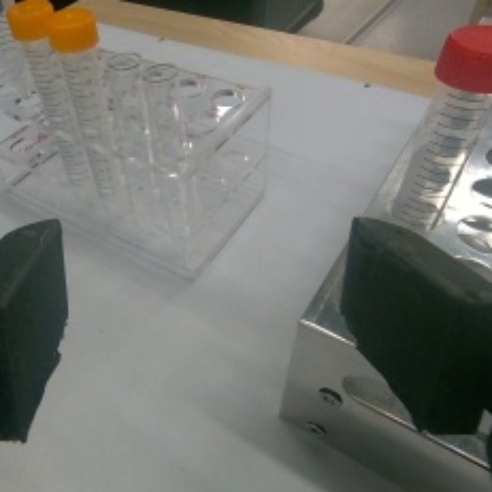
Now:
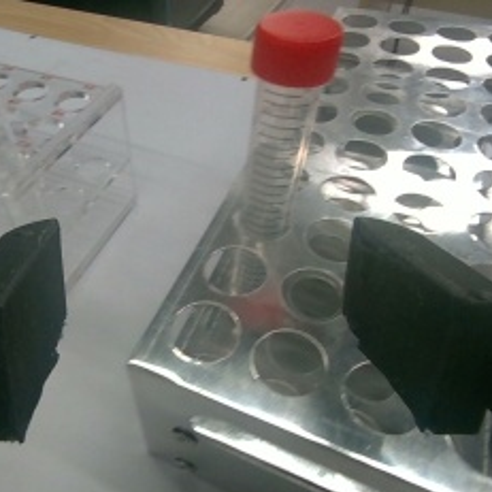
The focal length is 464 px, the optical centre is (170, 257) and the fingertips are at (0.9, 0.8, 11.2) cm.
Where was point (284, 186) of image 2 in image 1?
[444, 182]
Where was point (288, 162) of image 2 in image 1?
[453, 161]
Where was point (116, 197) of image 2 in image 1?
[248, 189]
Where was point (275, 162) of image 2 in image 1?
[441, 160]
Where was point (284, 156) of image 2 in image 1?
[450, 154]
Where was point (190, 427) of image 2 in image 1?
[339, 388]
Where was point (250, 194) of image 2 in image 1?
[409, 188]
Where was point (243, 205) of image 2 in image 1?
[399, 198]
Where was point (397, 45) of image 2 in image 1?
out of view
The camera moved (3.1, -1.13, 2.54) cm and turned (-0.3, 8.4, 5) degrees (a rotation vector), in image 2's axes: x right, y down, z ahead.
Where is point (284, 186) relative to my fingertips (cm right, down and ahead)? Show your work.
In image 1: (444, 182)
Lens distortion: small
With the camera's turn undone = (444, 182) rotated by (0.3, -8.4, -5) degrees = (352, 166)
Parallax in x = 352 - 284 = 68 px
Pixels from centre = 352 - 170 = 182 px
Depth = (focal length * move right - pixels from centre * move ahead) / parallax = (464 * 3.1 - 182 * 2.54) / 68 = (1438.4 - 462.28) / 68 = 976.12 / 68 = 14.4 cm
Right of the camera = (x - centre x) * depth / focal length = (284 - 170) * 14.4 / 464 = 3.5 cm
Down from the camera = (y - centre y) * depth / focal length = (186 - 257) * 14.4 / 464 = -2.2 cm
Offset = (right, down, depth) - fingertips = (3.5, -2.2, 14.4) - (0.9, 0.8, 11.2) = (2.6, -3.0, 3.2) cm
If I closed now, would that point be between the fingertips? no
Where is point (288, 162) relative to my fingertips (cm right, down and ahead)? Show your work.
In image 1: (453, 161)
Lens distortion: small
With the camera's turn undone = (453, 161) rotated by (0.3, -8.4, -5) degrees = (359, 146)
Parallax in x = 359 - 288 = 71 px
Pixels from centre = 359 - 170 = 189 px
Depth = (focal length * move right - pixels from centre * move ahead) / parallax = (464 * 3.1 - 189 * 2.54) / 71 = (1438.4 - 480.06) / 71 = 958.34 / 71 = 13.5 cm
Right of the camera = (x - centre x) * depth / focal length = (288 - 170) * 13.5 / 464 = 3.4 cm
Down from the camera = (y - centre y) * depth / focal length = (162 - 257) * 13.5 / 464 = -2.8 cm
Offset = (right, down, depth) - fingertips = (3.4, -2.8, 13.5) - (0.9, 0.8, 11.2) = (2.5, -3.6, 2.3) cm
If I closed now, would that point be between the fingertips? no
